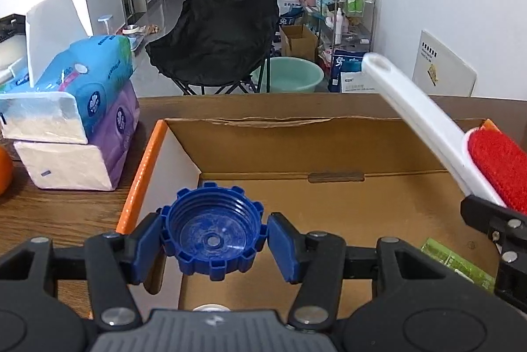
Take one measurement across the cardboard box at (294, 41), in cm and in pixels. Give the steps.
Actual size ≈ 23.5 cm
Edges: (281, 39), (317, 45)
Size in pixels = √((317 − 281)² + (45 − 39)²) = 36 px
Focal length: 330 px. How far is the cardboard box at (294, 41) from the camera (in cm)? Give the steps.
Distance = focal length × actual size ÷ size in pixels = 330 × 23.5 ÷ 36 = 215.4 cm
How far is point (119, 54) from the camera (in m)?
0.327
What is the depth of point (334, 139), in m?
0.285
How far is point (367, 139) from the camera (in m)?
0.282
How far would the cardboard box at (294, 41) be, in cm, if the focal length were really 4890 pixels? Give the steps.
Distance = focal length × actual size ÷ size in pixels = 4890 × 23.5 ÷ 36 = 3192.1 cm
